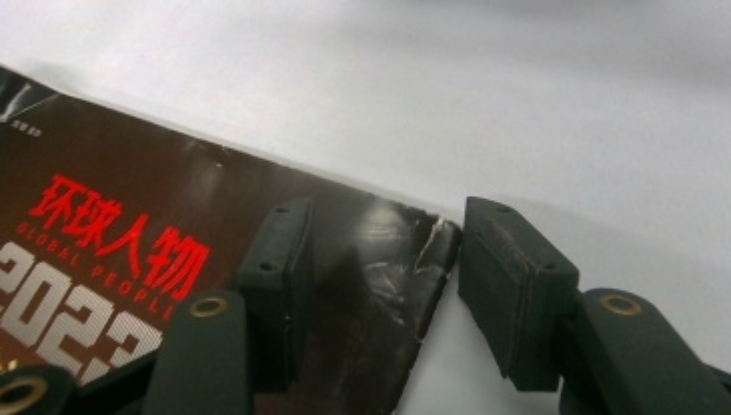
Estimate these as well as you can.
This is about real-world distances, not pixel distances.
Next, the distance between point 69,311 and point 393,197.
About 10.3 centimetres
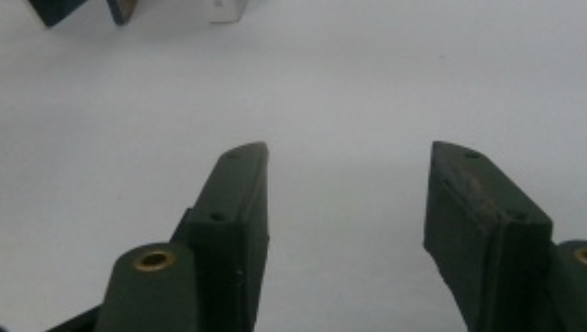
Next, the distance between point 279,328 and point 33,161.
About 14.0 centimetres
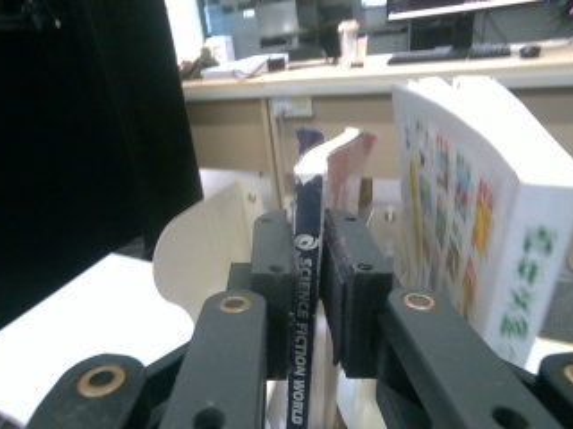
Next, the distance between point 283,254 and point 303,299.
About 1.2 centimetres
